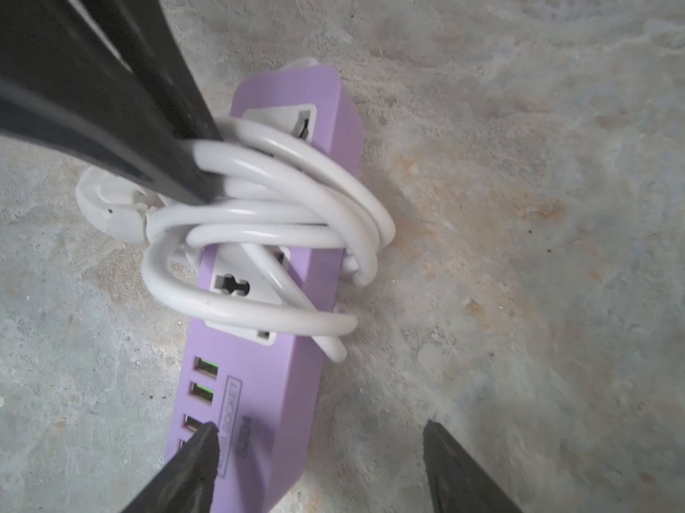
Input: Compute the norm of the vector from point (531, 222) to the white plug located at (108, 209).
(A) 8.2 inches (B) 5.1 inches
Output: A
Input: Compute the norm of the vector from point (77, 490) to point (628, 330).
(A) 18.8 inches (B) 11.4 inches
Output: B
Input: Compute the norm of the vector from point (366, 415) to point (73, 253).
(A) 3.8 inches (B) 7.8 inches (C) 1.9 inches (D) 16.0 inches
Output: B
Input: Compute the norm of the vector from point (324, 274) to point (562, 396).
(A) 29.6 inches (B) 9.1 inches (C) 16.4 inches (D) 5.0 inches
Output: D
Input: Report the depth value at the white plug located at (108, 209).
(A) 2.8 inches (B) 12.9 inches (C) 4.7 inches (D) 7.8 inches
Output: C
Input: depth from camera for point (628, 330)
(A) 3.7 inches (B) 5.9 inches
Output: B
Input: i need the depth for point (562, 396)
(A) 8.2 inches (B) 5.6 inches
Output: B
